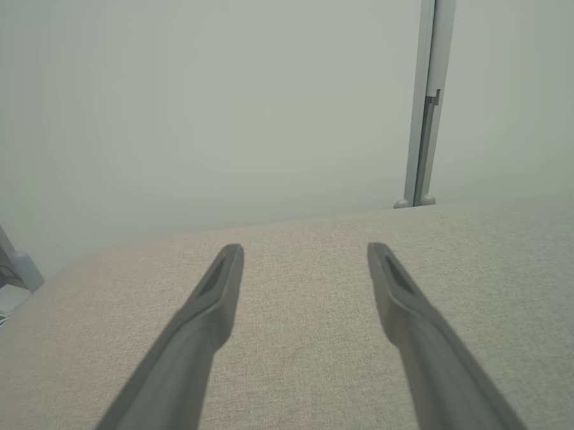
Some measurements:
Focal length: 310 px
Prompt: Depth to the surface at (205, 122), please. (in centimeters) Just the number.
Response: 69

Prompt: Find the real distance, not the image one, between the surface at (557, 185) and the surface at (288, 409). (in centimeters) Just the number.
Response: 98

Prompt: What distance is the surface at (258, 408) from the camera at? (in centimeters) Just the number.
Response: 23

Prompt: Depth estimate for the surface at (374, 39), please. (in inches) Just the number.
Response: 25

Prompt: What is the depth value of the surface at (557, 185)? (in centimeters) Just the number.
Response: 81

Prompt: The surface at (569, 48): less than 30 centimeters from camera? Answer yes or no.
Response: No.

